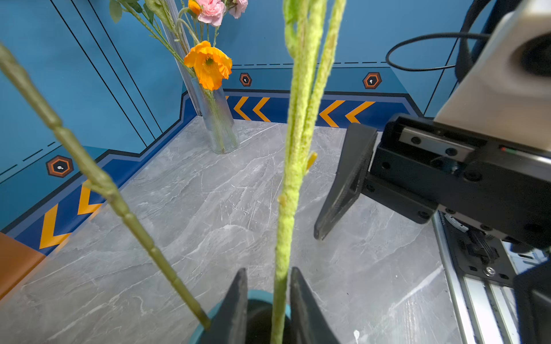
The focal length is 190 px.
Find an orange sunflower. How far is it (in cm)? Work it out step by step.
Location: (209, 61)
Opposite edges: (197, 77), (221, 51)
Apparent size = √((221 - 197)² + (77 - 51)²) = 35 px
True size ≈ 4.0 cm
Depth = focal length × true size / apparent size = 190 × 4.0 / 35 = 21.7 cm
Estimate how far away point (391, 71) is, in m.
0.50
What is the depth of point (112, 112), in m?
0.51
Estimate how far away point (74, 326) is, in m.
0.30
